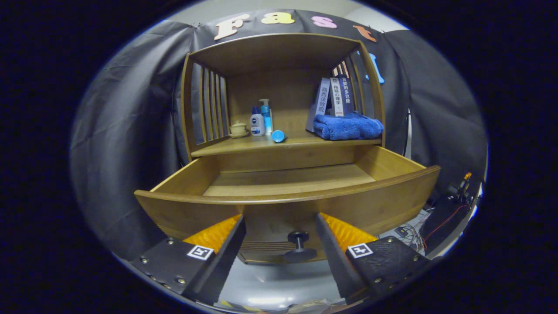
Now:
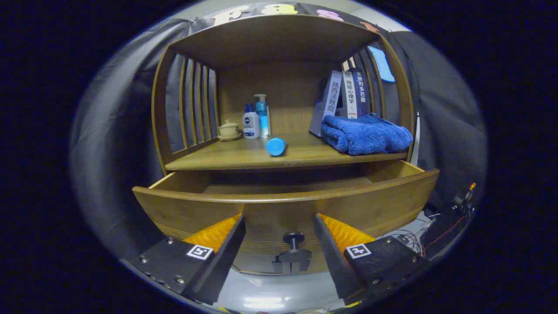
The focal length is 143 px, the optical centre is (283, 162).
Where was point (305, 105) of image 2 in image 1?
[302, 108]
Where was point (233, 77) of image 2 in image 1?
[240, 84]
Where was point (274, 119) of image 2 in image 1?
[276, 119]
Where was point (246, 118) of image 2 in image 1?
[253, 119]
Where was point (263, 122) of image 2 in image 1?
[267, 122]
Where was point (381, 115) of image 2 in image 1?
[362, 112]
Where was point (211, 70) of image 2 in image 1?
[221, 78]
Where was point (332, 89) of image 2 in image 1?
[322, 93]
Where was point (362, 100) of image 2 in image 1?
[347, 101]
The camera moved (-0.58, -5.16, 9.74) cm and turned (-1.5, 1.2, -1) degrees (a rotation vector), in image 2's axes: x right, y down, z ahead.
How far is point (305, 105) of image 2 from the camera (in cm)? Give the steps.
Match in image 1: (302, 108)
Lens distortion: too large to triangulate
Depth by eye: about 51.3 cm
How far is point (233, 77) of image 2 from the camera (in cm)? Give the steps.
Match in image 1: (240, 84)
Lens distortion: too large to triangulate
Depth by eye: about 46.3 cm
